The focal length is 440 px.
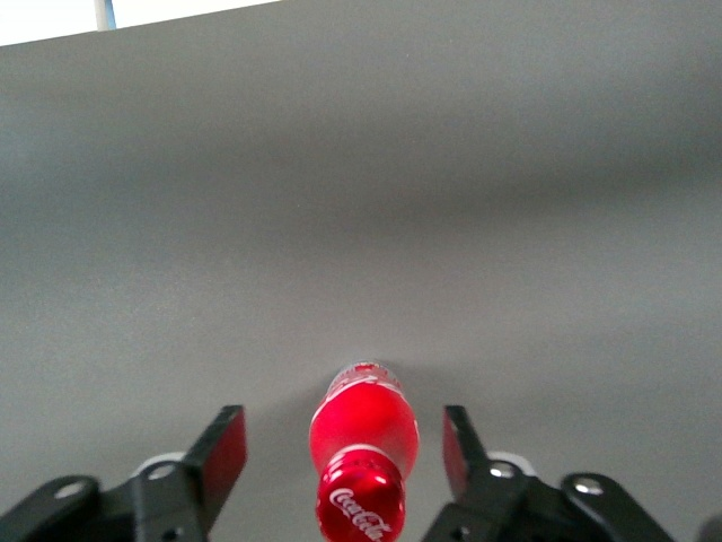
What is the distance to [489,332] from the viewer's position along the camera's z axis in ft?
1.014

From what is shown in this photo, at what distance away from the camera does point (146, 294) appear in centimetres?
30.7

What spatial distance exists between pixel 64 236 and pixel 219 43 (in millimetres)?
183

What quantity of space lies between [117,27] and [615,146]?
1.275 feet

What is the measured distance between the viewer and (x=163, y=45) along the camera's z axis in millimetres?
326

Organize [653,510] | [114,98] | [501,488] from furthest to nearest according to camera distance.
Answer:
[114,98], [653,510], [501,488]

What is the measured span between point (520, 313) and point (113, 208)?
0.304m

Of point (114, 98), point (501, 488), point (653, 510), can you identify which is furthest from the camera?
point (114, 98)

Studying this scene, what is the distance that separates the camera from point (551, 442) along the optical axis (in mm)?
301

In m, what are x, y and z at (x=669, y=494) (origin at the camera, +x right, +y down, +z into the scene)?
(0.210, 0.154, 0.299)

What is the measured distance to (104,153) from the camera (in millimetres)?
318

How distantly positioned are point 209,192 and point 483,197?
0.658 feet

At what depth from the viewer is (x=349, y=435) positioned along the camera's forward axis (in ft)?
0.538

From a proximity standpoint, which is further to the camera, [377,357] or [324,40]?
[324,40]

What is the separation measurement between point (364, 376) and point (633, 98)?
0.296m

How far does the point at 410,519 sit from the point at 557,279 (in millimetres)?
198

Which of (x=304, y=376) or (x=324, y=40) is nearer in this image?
(x=304, y=376)

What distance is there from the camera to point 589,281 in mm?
314

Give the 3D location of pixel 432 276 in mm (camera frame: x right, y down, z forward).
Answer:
(48, 3, 313)

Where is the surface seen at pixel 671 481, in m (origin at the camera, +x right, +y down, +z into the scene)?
(0.213, 0.146, 0.300)

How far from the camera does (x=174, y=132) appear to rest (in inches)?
12.60

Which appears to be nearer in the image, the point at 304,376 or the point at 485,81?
the point at 304,376

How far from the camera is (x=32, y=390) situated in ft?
0.980
